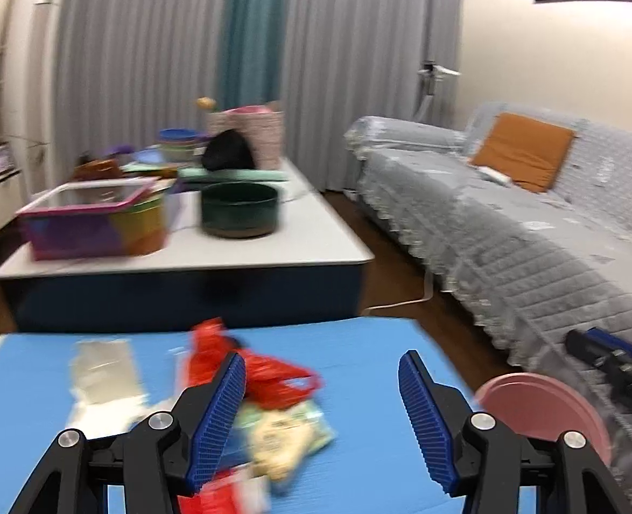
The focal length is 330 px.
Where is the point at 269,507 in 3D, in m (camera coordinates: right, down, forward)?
(-0.042, 0.218, 0.228)

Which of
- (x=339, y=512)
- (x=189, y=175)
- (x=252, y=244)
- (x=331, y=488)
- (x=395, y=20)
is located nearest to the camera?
(x=339, y=512)

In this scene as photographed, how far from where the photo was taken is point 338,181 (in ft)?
7.76

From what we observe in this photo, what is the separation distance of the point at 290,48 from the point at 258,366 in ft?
6.99

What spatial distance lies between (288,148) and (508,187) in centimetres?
145.7

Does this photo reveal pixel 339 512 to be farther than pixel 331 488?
No

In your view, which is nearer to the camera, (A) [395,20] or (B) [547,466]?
(B) [547,466]

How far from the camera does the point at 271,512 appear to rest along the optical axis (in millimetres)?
223

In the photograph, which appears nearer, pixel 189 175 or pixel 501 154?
pixel 189 175

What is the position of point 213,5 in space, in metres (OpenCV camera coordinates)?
(-0.660, -1.621, 1.599)

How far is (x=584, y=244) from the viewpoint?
64.4 centimetres

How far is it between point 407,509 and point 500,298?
29.23 inches

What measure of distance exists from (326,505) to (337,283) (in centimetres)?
29.6

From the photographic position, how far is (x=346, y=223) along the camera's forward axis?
1.82 m

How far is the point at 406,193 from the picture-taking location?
1348 millimetres

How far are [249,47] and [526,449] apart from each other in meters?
2.23

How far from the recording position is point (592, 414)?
1.111 feet

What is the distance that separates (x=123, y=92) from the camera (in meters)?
1.71

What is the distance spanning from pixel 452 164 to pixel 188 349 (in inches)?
58.97

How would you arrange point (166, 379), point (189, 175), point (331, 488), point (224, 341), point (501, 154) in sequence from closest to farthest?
point (331, 488), point (224, 341), point (166, 379), point (189, 175), point (501, 154)

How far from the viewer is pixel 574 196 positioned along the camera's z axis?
1106 millimetres

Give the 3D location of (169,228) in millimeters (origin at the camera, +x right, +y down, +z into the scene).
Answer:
(-229, -47, 482)

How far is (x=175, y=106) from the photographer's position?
1854 mm
